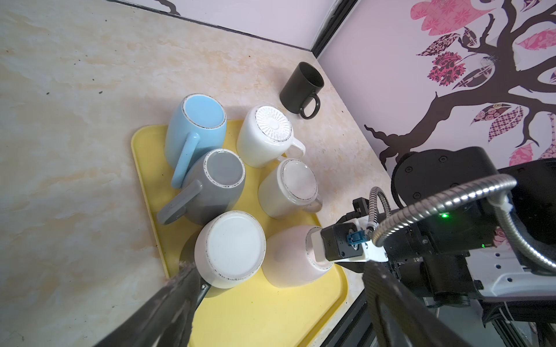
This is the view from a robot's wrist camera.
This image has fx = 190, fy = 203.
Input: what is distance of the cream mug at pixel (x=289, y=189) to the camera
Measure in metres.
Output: 0.306 metres
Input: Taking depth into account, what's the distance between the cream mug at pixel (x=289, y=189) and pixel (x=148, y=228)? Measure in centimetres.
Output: 20.1 centimetres
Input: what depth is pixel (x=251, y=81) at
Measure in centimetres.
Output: 51.1 centimetres
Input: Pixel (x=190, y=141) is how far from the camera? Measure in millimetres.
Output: 248 millimetres
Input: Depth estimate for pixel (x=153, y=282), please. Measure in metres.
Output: 0.238 metres
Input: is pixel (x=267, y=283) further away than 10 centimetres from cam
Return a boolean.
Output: True
